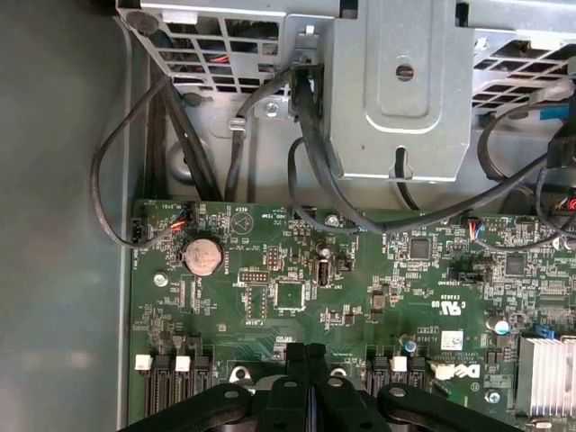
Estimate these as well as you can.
Query: Tell me if the green motherboard at [297, 261] is nearer to the camera than 11 centimeters. Reply YES or NO.
Result: NO.
Query: How far is the spot at [563, 277] from me, looking through this camera? Answer in a sentence.
Result: Along the camera's viewing axis, the spot at [563, 277] is 21 centimeters out.
Query: Is the spot at [131, 262] less than 30 centimeters out from the lens? Reply YES or NO.
Result: YES.
Query: Please estimate how far the spot at [26, 213] lies from the green motherboard at [297, 261]. Answer in a sentence.
Result: The direct distance between the spot at [26, 213] and the green motherboard at [297, 261] works out to 13 centimeters.
Query: What's the range from the camera to the spot at [26, 213]? Answer in a sentence.
Result: The distance from the camera to the spot at [26, 213] comes out to 11 centimeters.
Query: At what distance from the camera does the spot at [319, 383] appear? Answer in a sentence.
Result: The distance from the camera to the spot at [319, 383] comes out to 11 centimeters.
Query: Between the spot at [118, 394] and the spot at [315, 66], which is at greater depth? Answer in a sentence.
Result: Comparing the spot at [315, 66] and the spot at [118, 394], the more distant object is the spot at [118, 394].
Query: Where along the depth axis is the spot at [220, 135], counting from the camera? Answer in a sentence.
Result: The distance from the camera to the spot at [220, 135] comes out to 22 centimeters.
